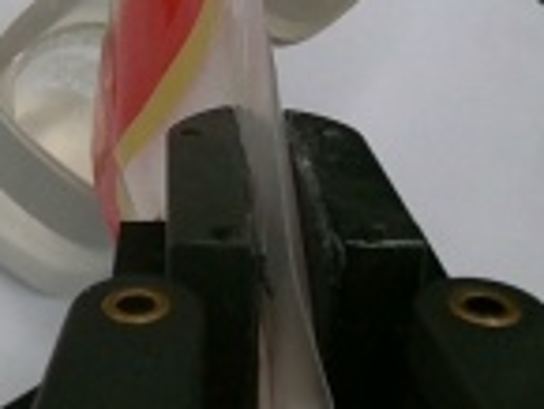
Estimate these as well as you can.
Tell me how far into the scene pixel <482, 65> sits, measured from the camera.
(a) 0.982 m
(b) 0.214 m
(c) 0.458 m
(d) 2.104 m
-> c
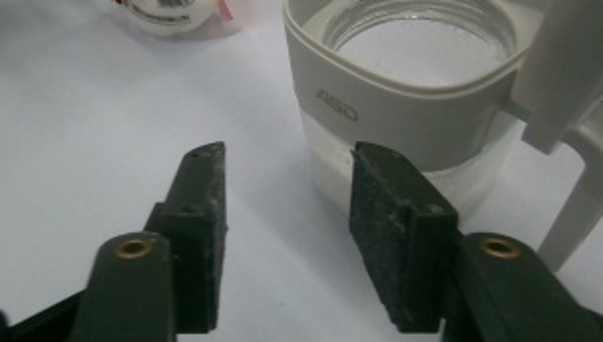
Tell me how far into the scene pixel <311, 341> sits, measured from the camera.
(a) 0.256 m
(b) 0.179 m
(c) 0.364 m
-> b
